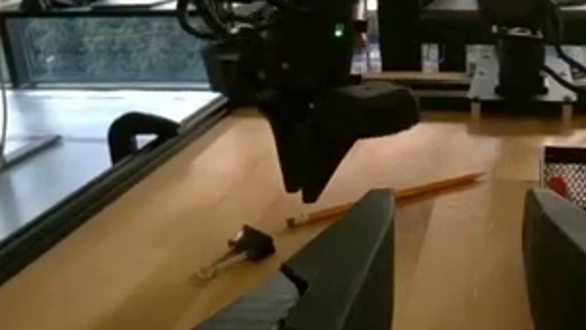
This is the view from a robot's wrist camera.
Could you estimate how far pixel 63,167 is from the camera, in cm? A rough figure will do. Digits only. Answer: 297
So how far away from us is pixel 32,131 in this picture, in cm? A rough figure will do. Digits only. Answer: 347
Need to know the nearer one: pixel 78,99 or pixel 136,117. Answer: pixel 136,117
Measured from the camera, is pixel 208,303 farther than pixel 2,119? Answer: no
